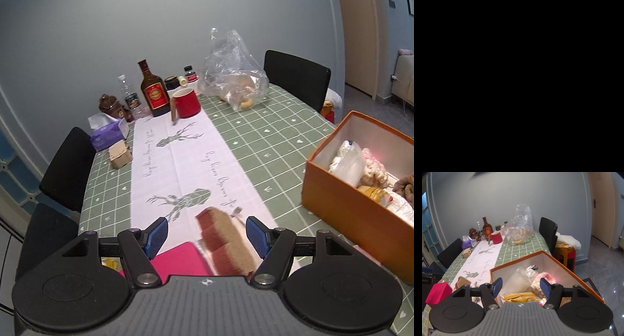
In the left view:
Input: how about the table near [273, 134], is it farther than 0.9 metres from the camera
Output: No.
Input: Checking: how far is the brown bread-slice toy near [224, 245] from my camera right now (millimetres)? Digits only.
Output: 260
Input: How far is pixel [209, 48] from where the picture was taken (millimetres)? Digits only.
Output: 855
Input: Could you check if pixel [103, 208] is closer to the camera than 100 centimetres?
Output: Yes.
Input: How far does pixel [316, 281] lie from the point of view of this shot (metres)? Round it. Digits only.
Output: 0.05
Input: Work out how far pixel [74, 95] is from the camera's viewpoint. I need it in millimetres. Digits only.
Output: 785
